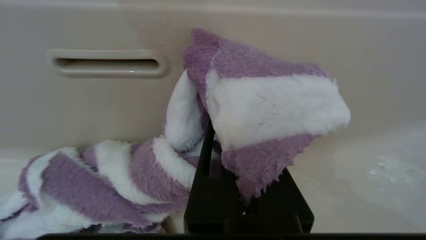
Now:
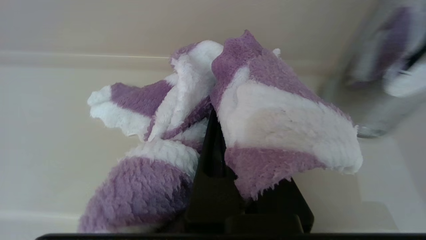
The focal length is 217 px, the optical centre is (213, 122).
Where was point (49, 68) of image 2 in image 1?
out of view
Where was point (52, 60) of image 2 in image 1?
out of view
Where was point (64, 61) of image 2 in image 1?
out of view
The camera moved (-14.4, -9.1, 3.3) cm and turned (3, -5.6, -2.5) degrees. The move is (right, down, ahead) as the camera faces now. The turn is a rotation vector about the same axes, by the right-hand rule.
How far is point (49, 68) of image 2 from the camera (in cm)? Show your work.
Same point in image 1: out of view, so can't triangulate
Depth ≈ 16.8 cm
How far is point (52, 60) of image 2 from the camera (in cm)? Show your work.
Same point in image 1: out of view, so can't triangulate
Depth ≈ 16.8 cm
